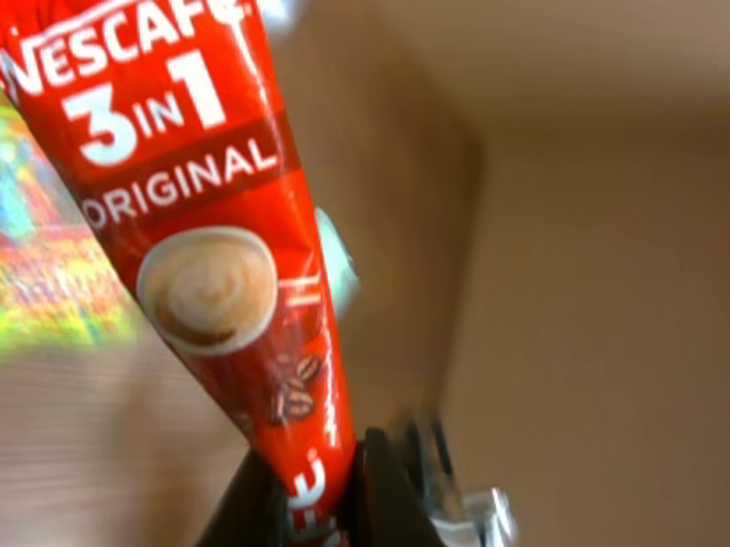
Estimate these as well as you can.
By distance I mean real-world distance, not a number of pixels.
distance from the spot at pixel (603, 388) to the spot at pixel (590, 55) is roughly 548 millimeters
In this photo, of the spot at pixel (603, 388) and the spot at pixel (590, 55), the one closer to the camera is the spot at pixel (590, 55).
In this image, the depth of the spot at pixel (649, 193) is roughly 1040 millimeters.
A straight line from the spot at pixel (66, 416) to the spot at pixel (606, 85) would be 840 millimeters long.
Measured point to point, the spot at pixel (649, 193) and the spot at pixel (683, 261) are 132 millimeters apart.
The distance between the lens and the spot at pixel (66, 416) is 453 millimeters.
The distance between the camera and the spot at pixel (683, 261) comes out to 996 millimeters.
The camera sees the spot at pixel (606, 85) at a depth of 878 millimeters.
